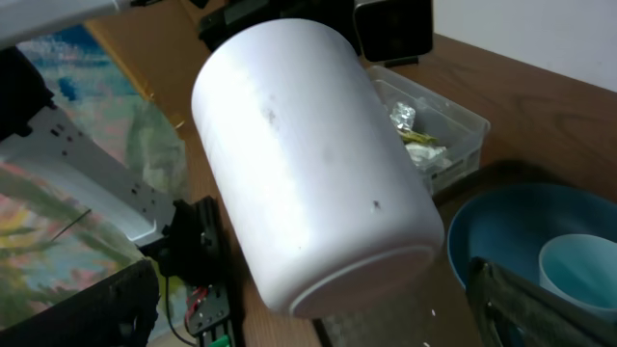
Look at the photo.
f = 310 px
The separation between the fingertips and the big round blue plate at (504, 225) measures 43 cm.
Lining my fingers up with the light blue plastic cup takes a sideways move of 28 cm right.
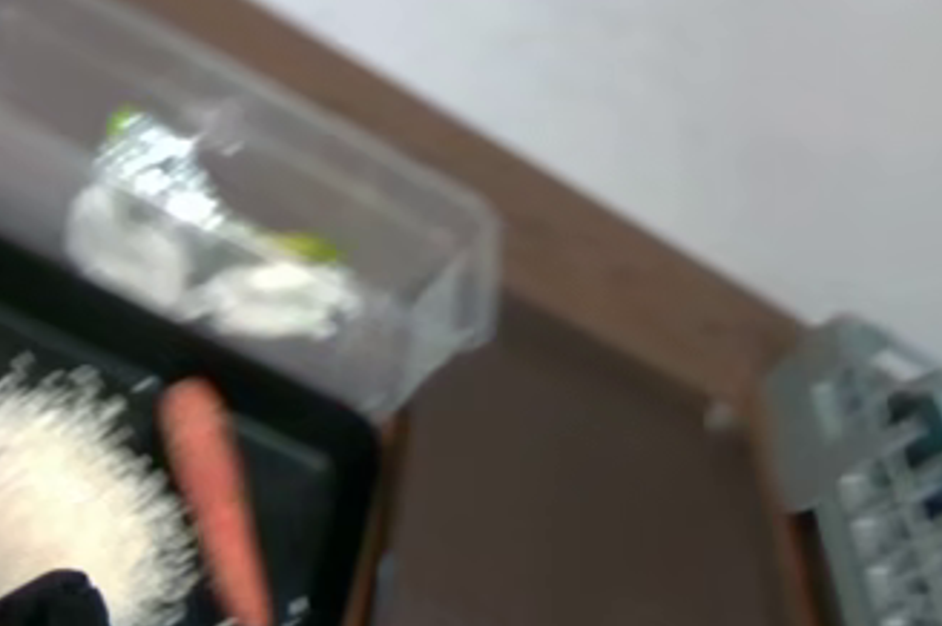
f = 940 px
The separation between the fingertips and the carrot measures 38 cm.
